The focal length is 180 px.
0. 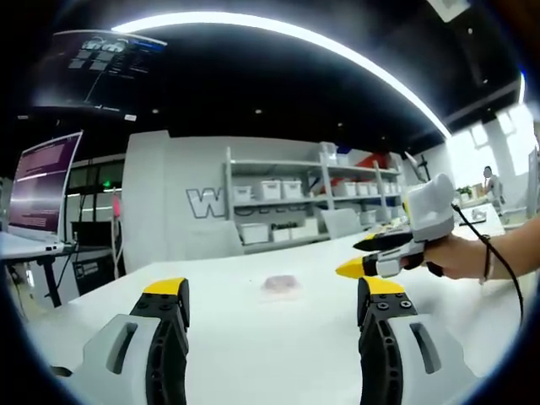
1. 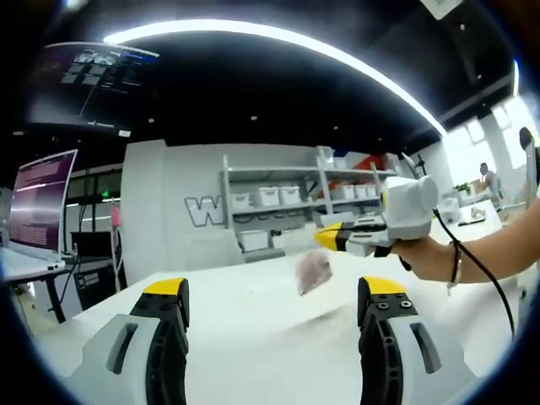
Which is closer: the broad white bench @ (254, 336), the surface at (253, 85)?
broad white bench @ (254, 336)
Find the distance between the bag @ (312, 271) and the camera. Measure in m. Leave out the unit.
0.25
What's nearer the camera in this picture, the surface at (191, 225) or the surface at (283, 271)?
surface at (283, 271)
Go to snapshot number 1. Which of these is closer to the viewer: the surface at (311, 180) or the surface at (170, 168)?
surface at (170, 168)
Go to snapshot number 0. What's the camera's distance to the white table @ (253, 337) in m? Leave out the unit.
0.19
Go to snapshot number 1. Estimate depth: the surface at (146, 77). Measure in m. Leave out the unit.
1.38
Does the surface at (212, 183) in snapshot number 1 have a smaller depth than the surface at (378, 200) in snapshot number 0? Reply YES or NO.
YES
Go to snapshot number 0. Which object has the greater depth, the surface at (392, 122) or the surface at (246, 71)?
surface at (392, 122)
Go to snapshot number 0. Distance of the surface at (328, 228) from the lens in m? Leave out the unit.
1.37
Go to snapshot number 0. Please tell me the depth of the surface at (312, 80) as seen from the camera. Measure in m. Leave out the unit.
2.14
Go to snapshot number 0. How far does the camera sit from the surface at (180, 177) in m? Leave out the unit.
2.60
